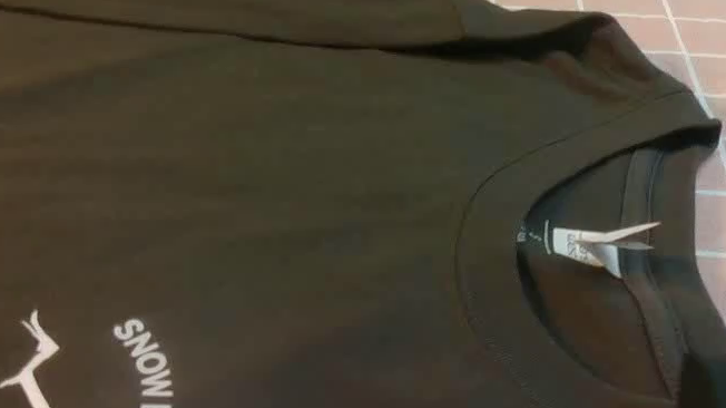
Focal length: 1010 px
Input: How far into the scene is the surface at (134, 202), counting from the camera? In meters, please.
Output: 0.387 meters.
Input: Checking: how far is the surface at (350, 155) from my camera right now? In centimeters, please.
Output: 41.3 centimeters.
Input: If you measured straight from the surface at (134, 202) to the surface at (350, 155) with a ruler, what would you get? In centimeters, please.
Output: 8.7 centimeters.
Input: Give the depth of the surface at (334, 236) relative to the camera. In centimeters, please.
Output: 37.3 centimeters.
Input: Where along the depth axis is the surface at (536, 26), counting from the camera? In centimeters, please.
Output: 47.7 centimeters.
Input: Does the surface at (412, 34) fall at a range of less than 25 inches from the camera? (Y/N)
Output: Y.
